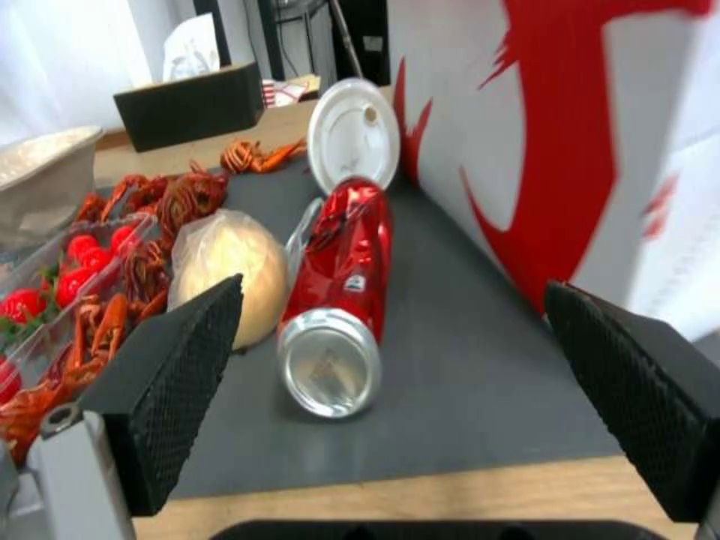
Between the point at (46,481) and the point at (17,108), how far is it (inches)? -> About 38.9in
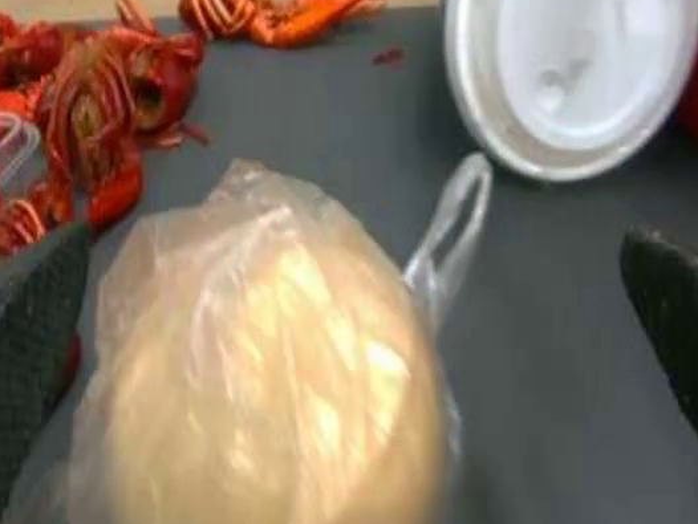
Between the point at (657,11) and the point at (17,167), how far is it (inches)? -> About 9.3in
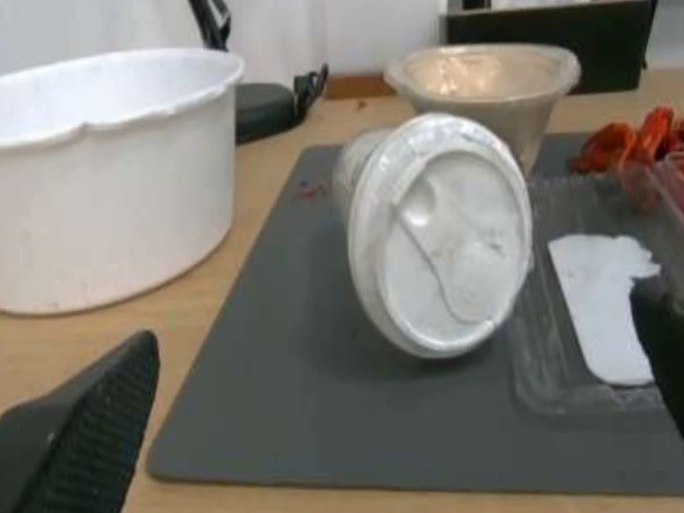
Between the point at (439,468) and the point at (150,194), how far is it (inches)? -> About 8.5in
